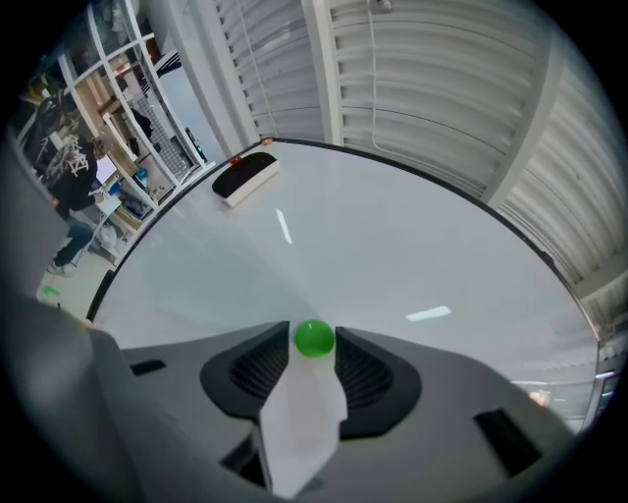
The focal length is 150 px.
(1) Can you tell how much farther the camera is from point (423, 154) than from point (346, 230), in centimetres?
Solution: 87cm.
(2) Where in the image can you see the green magnet?
Solution: (314, 338)
(3) Seen from the camera, which is farther off, point (278, 124) or point (261, 171)?
Solution: Point (278, 124).
